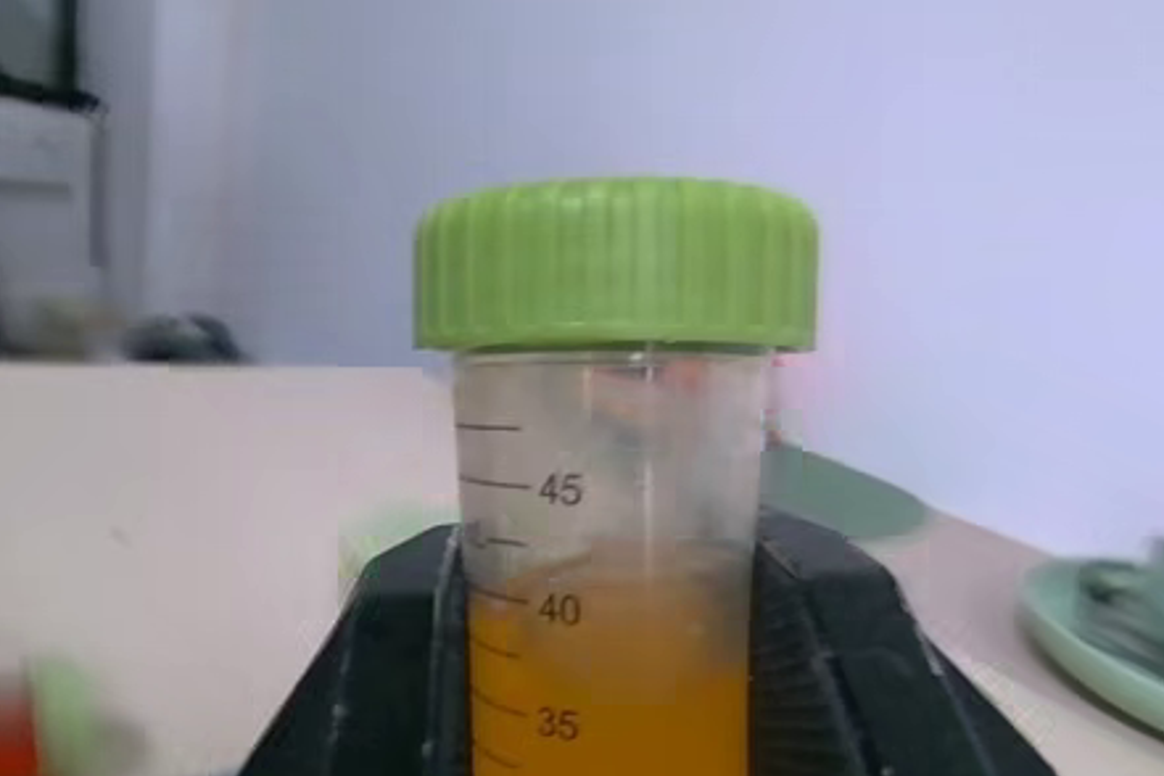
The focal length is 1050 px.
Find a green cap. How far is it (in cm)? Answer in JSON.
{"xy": [640, 257], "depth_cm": 7.3}
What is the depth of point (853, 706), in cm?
6.7
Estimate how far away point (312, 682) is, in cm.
7.1
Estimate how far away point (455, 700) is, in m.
0.07
